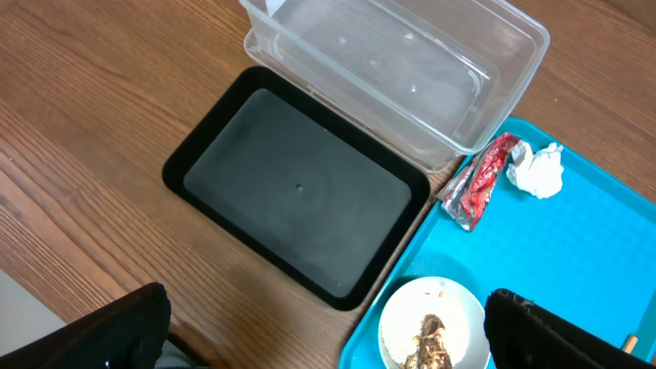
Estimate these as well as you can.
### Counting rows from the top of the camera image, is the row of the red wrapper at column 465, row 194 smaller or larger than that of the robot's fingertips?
Smaller

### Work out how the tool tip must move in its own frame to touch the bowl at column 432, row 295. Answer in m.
Right: 0.119 m, down: 0.212 m and forward: 0.218 m

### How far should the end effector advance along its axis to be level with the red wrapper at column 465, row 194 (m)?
0.286 m

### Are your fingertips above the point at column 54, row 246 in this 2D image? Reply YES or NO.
NO

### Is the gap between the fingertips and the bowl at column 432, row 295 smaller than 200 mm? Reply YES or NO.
NO

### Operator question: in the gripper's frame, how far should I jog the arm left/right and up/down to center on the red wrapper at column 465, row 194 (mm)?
Right: 166 mm and down: 115 mm

